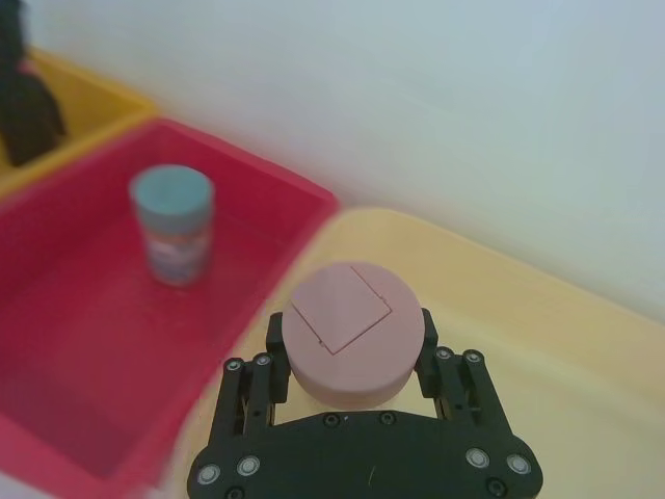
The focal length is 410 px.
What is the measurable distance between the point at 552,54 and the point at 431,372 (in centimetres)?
21.3

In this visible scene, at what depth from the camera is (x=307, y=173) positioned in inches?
14.70

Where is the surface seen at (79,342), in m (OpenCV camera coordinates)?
(-0.170, 0.062, 0.269)

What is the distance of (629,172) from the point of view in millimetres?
264

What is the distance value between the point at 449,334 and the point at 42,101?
38.4 cm

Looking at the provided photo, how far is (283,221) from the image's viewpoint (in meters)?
0.35

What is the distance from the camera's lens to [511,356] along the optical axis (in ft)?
1.08

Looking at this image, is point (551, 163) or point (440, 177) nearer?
point (551, 163)

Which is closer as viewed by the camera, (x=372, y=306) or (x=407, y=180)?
(x=372, y=306)

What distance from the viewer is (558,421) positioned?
298 mm

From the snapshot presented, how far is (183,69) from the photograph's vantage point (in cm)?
35.7

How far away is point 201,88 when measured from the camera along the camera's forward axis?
0.36 metres

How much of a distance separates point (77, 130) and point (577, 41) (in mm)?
417

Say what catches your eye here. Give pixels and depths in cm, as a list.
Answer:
- pink-lidded jar (353, 333): 14.8 cm

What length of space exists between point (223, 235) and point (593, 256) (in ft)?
0.97

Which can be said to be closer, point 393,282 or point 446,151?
point 393,282

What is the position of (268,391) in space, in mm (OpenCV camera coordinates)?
(-22, 48, 138)

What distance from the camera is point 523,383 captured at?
315 millimetres
